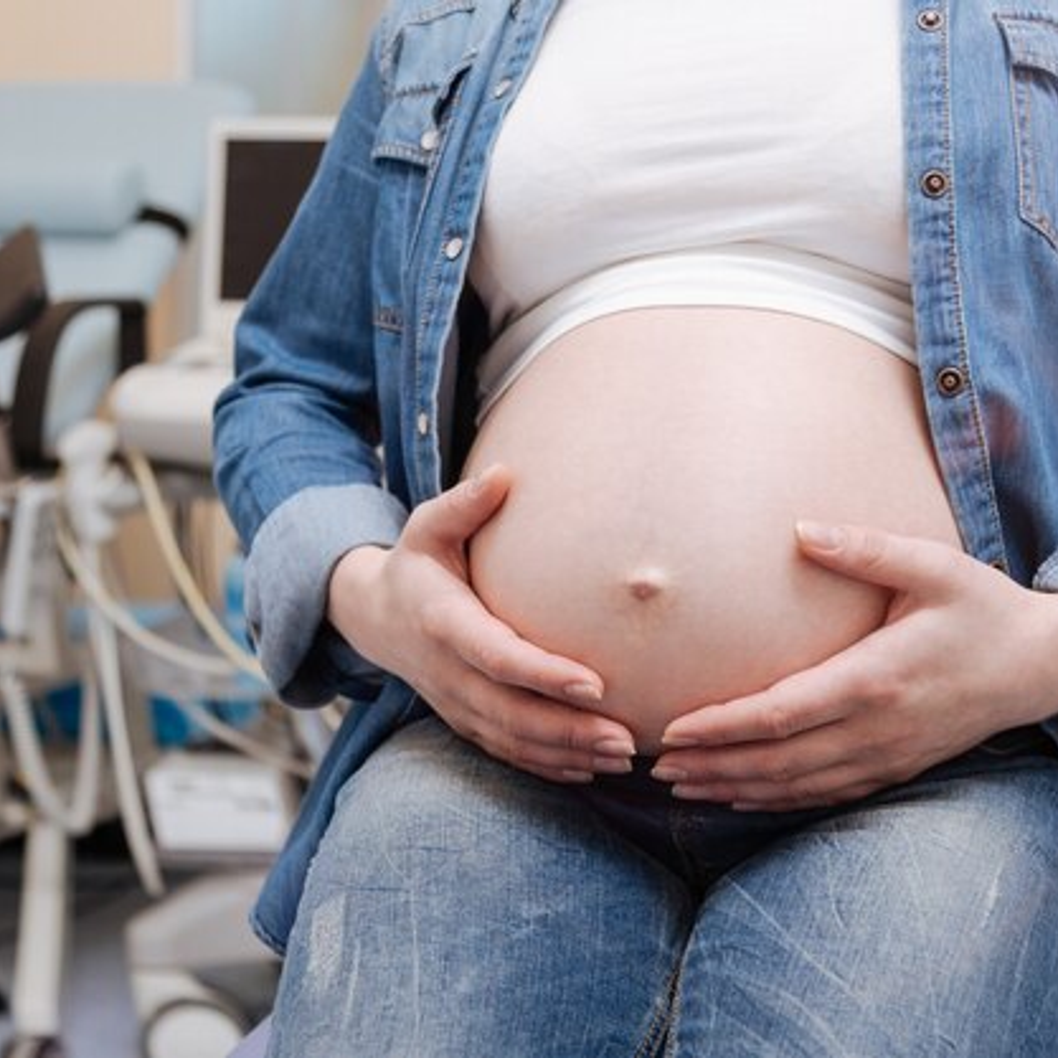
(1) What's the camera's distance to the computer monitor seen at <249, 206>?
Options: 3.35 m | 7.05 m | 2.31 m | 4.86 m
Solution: 3.35 m
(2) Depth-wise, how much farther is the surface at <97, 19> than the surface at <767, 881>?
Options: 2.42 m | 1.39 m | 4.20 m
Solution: 2.42 m
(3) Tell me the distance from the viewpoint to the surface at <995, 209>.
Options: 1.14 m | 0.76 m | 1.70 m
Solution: 1.70 m
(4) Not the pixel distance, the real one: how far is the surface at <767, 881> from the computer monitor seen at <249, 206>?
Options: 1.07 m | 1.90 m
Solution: 1.90 m
